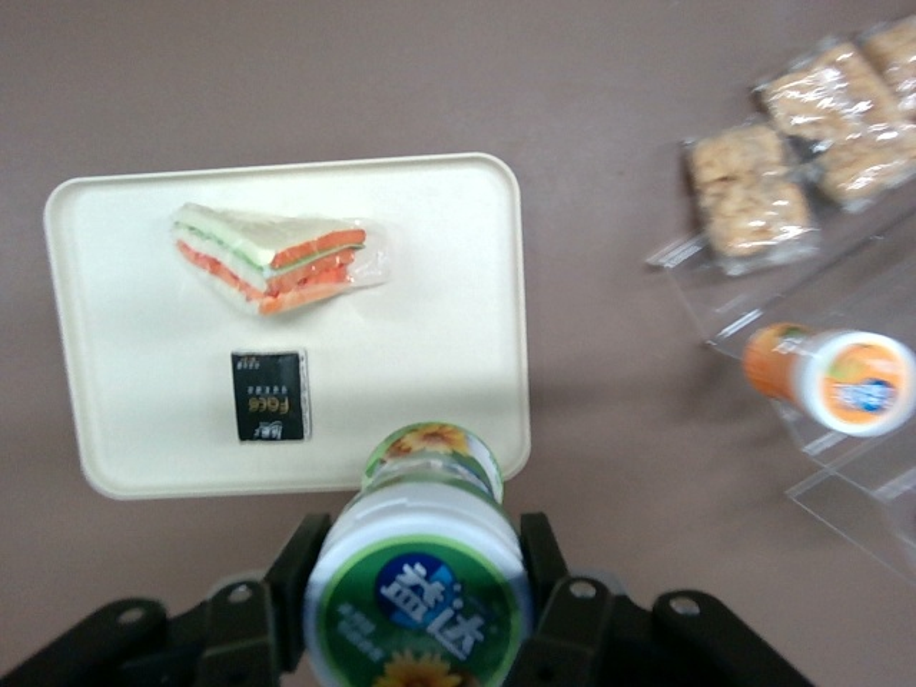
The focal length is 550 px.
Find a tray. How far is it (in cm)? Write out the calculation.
Location: (424, 344)
Endpoints: (64, 343), (524, 313)
Span in the image = sqrt((524 - 64)**2 + (343 - 313)**2) = 461 px
Actual span ~ 38.8 cm
Depth = focal length * actual span / span in the image = 550 * 38.8 / 461 = 46.3 cm
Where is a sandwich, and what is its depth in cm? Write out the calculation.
Location: (281, 264)
Endpoints: (181, 253), (349, 272)
Span in the image = sqrt((349 - 181)**2 + (272 - 253)**2) = 169 px
Actual span ~ 12.1 cm
Depth = focal length * actual span / span in the image = 550 * 12.1 / 169 = 39.4 cm
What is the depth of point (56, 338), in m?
0.464
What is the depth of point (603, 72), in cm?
42.9
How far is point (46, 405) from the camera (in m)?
0.471
